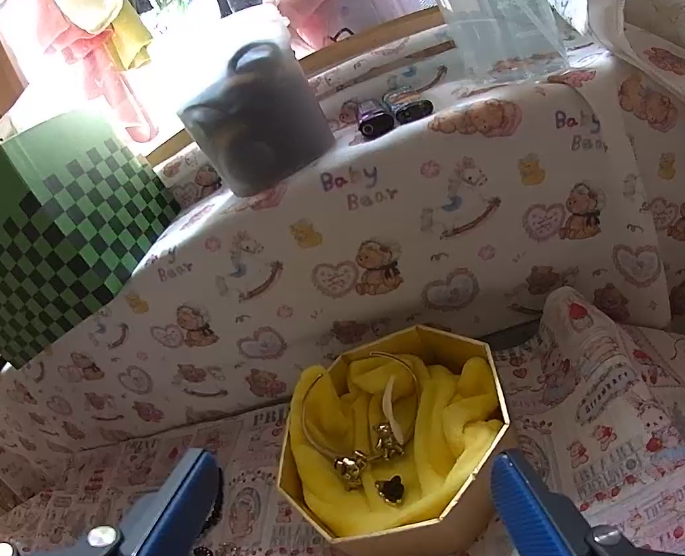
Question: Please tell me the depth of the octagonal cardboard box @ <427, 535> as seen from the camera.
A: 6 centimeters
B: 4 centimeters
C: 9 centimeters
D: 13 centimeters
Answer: D

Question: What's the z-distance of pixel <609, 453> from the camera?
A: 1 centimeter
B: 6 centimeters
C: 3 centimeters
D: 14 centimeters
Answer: D

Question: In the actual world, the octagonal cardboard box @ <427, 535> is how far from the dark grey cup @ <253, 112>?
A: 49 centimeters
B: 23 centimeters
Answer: B

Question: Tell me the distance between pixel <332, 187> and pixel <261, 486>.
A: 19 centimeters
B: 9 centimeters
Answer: A

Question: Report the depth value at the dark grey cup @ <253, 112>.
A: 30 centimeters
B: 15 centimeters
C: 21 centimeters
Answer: C

